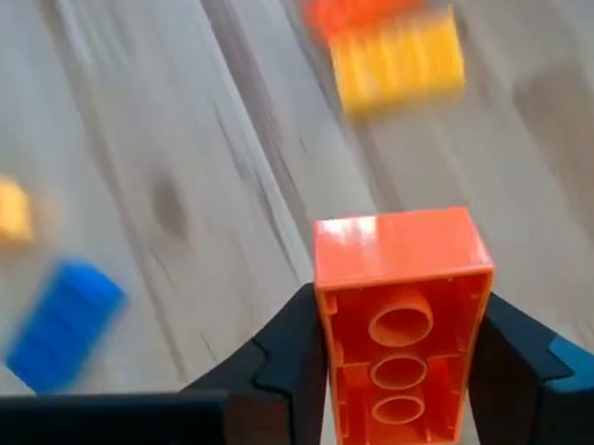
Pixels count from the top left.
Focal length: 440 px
Q: Distance from camera: which is greater, the point at (352, 156) or the block at pixel (399, 326)?
A: The point at (352, 156)
Q: Measure how far the block at pixel (399, 326) and the point at (288, 402) are from each other.
A: 1.2 inches
Q: From the camera, how far is the point at (10, 191)?
A: 11.0 inches
Q: What's the distance from my viewpoint to the point at (71, 246)?
A: 10.9 inches
Q: The point at (387, 371) is how far from the point at (10, 191)?
A: 10.6 inches
Q: If I'm looking through this camera, how far away is the point at (288, 402)?
A: 2.5 inches
Q: Distance of the point at (387, 371) from the lens?
A: 3.6 inches
Q: How far is the point at (449, 125) from me, looking through this camera?
A: 8.9 inches
